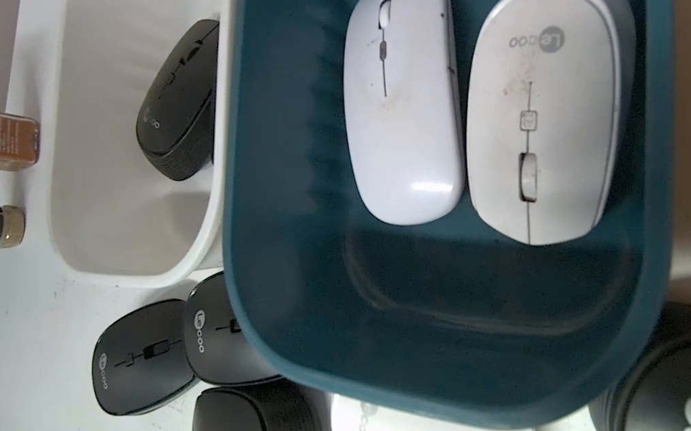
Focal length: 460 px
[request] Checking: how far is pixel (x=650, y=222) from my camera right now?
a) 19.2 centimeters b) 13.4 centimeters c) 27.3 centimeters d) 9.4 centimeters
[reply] d
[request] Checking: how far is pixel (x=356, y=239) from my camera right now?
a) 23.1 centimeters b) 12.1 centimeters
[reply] a
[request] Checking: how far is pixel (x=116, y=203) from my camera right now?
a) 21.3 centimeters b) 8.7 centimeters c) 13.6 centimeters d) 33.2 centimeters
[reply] d
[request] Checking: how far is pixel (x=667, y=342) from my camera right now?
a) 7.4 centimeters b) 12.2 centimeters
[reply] b
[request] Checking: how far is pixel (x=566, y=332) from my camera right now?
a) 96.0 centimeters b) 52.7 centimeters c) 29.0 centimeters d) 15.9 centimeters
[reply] d
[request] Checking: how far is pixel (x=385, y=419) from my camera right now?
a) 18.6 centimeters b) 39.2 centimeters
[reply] a
